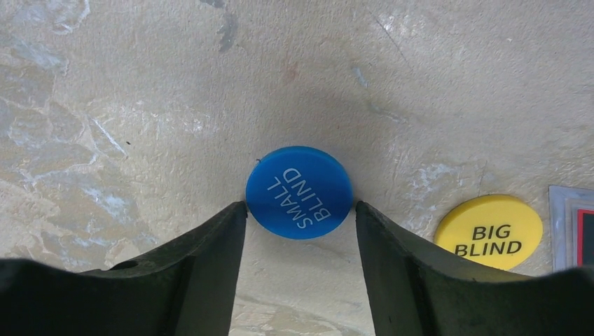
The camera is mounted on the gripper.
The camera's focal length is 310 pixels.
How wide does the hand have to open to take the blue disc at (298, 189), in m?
0.049 metres or so.

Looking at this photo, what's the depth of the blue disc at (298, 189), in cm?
That's 14.1 centimetres.

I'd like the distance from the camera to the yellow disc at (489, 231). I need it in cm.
Around 14.8 centimetres.

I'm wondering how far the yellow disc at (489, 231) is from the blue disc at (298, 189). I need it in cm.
They're about 9.7 centimetres apart.

